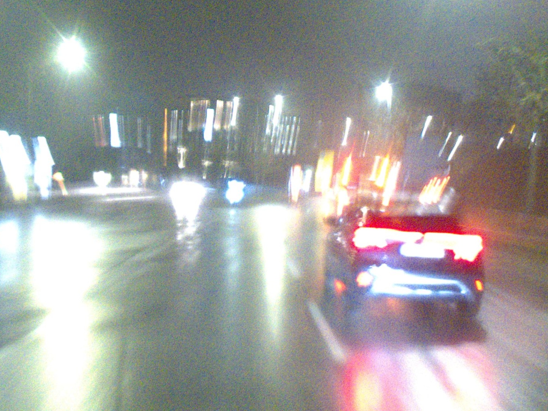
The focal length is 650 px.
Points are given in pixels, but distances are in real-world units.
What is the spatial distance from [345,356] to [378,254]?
145 centimetres

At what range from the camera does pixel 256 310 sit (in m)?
8.62

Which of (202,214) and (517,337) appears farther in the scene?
(202,214)

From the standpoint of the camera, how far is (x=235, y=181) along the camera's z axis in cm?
5578

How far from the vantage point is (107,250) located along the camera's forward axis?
53.5 feet

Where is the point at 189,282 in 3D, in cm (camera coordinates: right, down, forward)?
(-144, 126, 1111)

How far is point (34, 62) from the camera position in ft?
124

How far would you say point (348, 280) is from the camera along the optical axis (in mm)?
7712

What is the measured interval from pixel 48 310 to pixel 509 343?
18.1 ft

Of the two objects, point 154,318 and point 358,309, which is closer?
point 358,309

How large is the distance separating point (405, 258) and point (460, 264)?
608 millimetres

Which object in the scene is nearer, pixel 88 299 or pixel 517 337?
pixel 517 337

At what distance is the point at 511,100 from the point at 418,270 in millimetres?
12360

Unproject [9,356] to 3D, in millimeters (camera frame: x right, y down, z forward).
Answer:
(-2463, 1344, 6001)

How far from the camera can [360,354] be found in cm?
687

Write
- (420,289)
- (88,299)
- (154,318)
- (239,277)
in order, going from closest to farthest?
(420,289) < (154,318) < (88,299) < (239,277)

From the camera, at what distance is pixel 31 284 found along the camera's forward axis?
10.2m

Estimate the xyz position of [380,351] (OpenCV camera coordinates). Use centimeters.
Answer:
(114, 150, 717)

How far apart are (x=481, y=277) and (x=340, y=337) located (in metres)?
1.73

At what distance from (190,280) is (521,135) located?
13569mm

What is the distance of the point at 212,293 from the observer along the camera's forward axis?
33.6 ft

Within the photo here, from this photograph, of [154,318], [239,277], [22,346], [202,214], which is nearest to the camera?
[22,346]

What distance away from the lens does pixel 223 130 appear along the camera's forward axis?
184 feet
